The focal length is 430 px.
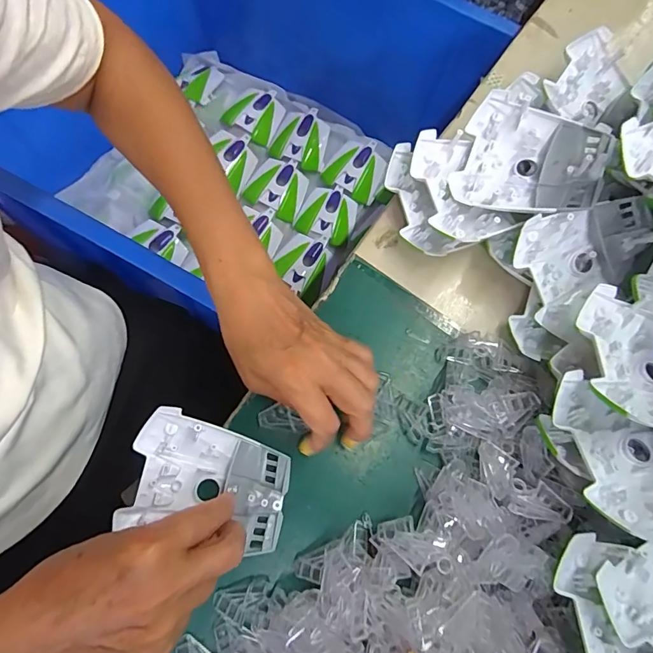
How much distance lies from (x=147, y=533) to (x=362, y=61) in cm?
67.7

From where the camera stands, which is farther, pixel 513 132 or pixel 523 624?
pixel 513 132

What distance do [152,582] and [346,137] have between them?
2.294 feet

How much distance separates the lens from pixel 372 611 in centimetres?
26.6

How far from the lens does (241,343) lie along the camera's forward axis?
292 millimetres

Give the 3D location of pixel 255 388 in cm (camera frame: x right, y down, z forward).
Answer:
(-5.1, 4.5, 31.3)

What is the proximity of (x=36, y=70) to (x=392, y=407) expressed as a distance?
32.1cm

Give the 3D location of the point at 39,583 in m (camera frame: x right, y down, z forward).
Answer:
(-0.149, 0.134, 0.225)

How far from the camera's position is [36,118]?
0.683 metres

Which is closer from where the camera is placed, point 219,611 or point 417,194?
point 219,611

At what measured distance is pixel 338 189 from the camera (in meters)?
0.718

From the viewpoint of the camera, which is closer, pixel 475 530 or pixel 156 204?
pixel 475 530

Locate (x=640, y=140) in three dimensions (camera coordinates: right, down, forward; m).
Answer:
(0.217, -0.128, 0.299)

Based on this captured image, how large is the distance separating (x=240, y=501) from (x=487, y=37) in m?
0.586

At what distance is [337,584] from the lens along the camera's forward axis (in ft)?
0.923

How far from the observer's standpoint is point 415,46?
580 millimetres

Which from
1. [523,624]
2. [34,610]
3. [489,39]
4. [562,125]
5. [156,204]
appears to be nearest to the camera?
[34,610]

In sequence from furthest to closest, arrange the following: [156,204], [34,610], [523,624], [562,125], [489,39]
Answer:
[156,204]
[489,39]
[562,125]
[523,624]
[34,610]

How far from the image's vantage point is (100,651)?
0.219 m

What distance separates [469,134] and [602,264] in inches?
6.03

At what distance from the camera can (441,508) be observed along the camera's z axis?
30.4 cm

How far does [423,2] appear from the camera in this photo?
53.8 cm

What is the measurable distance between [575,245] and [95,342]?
0.425 m
